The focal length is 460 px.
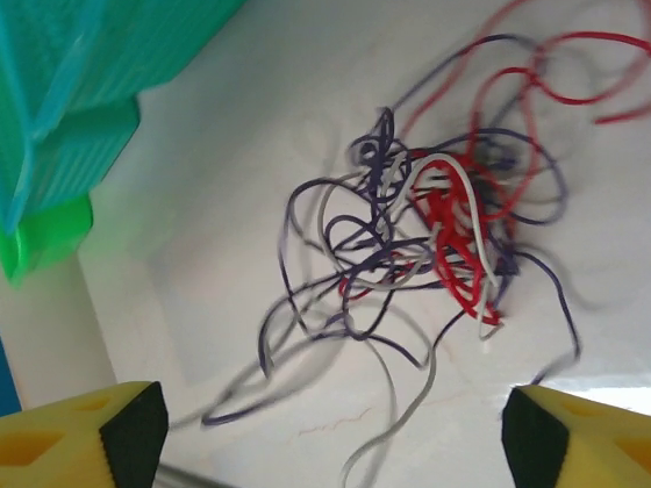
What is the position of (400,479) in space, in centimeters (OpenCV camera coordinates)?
(4.4, 13.7, 26.6)

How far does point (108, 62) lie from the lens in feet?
0.85

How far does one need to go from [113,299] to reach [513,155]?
0.61 m

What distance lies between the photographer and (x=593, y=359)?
0.17 metres

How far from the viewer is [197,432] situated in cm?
50.8

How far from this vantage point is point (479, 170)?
18.6cm

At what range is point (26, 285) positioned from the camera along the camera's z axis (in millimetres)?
740

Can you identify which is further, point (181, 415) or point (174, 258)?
point (181, 415)

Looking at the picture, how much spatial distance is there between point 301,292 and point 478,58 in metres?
0.18

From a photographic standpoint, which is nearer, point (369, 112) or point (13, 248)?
point (369, 112)

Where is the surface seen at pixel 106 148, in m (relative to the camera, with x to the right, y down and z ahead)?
(-0.212, -0.093, 0.439)

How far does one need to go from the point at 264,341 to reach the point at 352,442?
3.97 inches

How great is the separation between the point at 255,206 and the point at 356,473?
19.0 centimetres

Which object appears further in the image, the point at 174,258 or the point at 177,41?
the point at 174,258

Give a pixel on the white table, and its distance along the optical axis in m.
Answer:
[214,159], 0.346 m

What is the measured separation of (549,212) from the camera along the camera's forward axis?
0.17 metres

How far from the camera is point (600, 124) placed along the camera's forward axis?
15.0 cm

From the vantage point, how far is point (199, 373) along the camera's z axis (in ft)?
1.52
